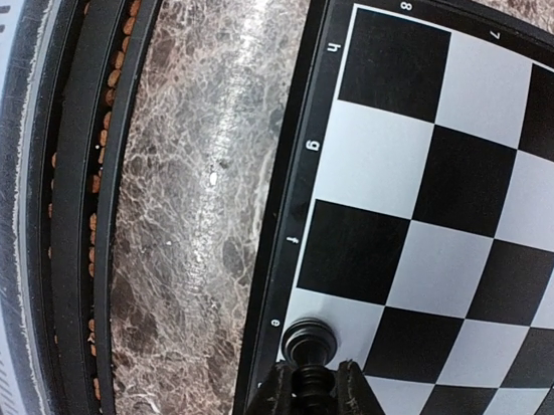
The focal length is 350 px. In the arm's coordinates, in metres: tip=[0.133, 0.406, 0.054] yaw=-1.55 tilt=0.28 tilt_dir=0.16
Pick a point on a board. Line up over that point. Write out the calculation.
Board: pixel (454, 220)
Spot straight below the gripper: (313, 376)
Offset right in the picture ≈ 0.046 m
Offset up in the picture ≈ 0.043 m
Picture right, in the arm's axes = (cos(yaw), sin(yaw)) = (cos(-1.55), sin(-1.55)) = (0.021, -1.000)
Picture up, in the arm's axes = (-sin(yaw), cos(yaw)) = (1.000, 0.021)
Move = offset right × picture right + offset up × picture up = 0.046 × (0.021, -1.000) + 0.043 × (1.000, 0.021) = (0.044, -0.045) m
Target = tip + move = (0.133, 0.406) + (0.044, -0.045) = (0.177, 0.361) m
Length of the move = √(0.044² + (-0.045)²) = 0.063 m
Lined up to begin with (within 0.02 m)? 0.063 ≥ 0.02, so no
